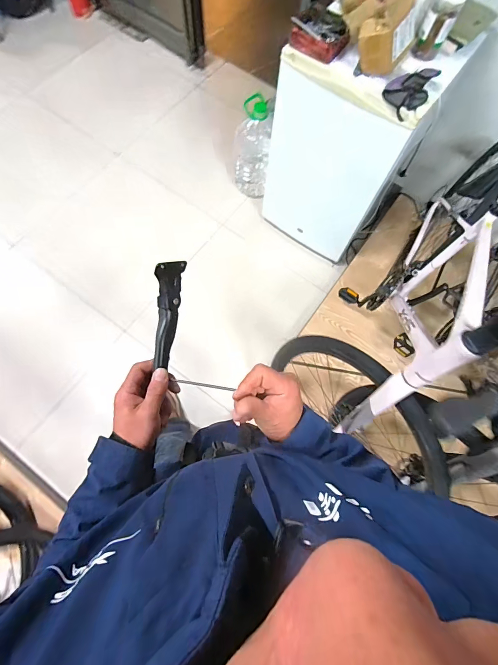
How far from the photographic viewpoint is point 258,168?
1.712m

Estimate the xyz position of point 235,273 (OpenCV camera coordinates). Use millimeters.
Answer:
(-67, -284, 1578)

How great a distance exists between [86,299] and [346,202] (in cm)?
133.1

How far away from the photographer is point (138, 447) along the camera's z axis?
0.432m

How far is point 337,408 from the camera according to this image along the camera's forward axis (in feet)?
3.466

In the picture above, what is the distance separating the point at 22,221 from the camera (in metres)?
1.704

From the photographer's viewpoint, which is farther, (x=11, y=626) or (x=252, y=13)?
(x=252, y=13)

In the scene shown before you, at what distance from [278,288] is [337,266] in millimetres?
335

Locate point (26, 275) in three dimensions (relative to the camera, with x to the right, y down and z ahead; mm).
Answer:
(-1145, -294, 1678)

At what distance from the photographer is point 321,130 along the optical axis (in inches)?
50.38

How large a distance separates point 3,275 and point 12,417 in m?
0.761

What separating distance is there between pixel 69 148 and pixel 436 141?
71.74 inches

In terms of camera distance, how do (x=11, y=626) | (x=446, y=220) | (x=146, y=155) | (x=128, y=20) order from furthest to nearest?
(x=128, y=20)
(x=146, y=155)
(x=446, y=220)
(x=11, y=626)

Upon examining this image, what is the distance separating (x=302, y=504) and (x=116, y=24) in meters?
2.811

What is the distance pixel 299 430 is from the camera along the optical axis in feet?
1.415

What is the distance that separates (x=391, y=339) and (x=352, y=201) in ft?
2.097

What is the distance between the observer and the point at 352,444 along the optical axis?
0.477 m

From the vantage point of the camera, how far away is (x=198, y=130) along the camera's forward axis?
1.836m

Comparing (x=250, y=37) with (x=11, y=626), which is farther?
(x=250, y=37)

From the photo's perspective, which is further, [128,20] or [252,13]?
[128,20]

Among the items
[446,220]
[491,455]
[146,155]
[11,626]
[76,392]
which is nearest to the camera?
[11,626]

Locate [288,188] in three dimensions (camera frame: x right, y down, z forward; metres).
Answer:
(0.181, -0.661, 1.495)

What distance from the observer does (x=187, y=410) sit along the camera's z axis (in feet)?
4.919
